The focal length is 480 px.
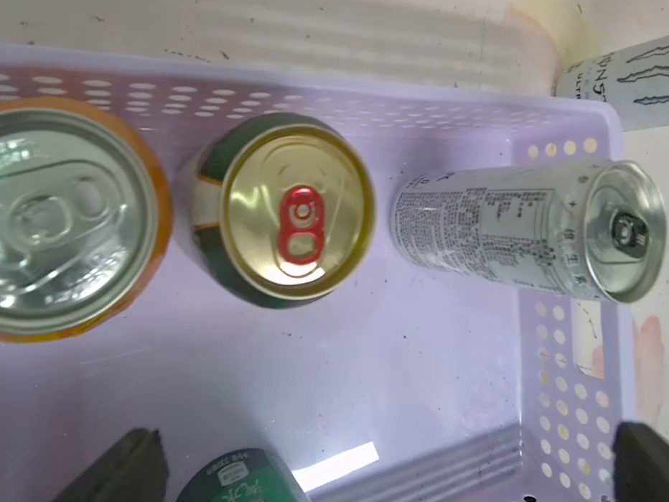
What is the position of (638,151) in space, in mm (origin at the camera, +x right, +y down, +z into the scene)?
(282, -86, 412)

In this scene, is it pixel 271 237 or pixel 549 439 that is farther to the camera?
pixel 549 439

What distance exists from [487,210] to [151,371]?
7.09 inches

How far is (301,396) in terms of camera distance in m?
0.293

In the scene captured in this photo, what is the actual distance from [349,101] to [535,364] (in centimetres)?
23.4

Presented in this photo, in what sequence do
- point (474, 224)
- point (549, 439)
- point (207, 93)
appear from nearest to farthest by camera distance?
point (207, 93) < point (474, 224) < point (549, 439)

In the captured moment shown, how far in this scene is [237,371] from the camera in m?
0.277

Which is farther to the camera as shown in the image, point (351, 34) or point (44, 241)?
point (351, 34)

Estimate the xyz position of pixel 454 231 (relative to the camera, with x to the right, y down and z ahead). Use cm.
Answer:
(6.3, -1.0, 24.6)

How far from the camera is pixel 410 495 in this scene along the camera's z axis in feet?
1.075

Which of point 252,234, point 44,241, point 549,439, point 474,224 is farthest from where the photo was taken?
point 549,439

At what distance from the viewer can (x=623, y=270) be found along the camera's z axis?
0.619ft

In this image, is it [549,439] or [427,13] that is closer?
[427,13]

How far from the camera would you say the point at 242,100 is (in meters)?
0.210

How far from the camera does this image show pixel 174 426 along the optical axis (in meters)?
0.267

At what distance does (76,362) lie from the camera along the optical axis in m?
0.246

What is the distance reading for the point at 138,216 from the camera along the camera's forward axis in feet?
0.475

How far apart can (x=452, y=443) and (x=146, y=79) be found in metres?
0.283

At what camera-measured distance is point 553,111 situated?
0.857 ft

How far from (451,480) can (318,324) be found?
5.63 inches

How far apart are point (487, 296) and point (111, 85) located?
26.7 cm

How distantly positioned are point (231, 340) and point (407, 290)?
0.112m

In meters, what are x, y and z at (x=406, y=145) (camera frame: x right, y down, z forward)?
(0.048, -0.066, 0.309)
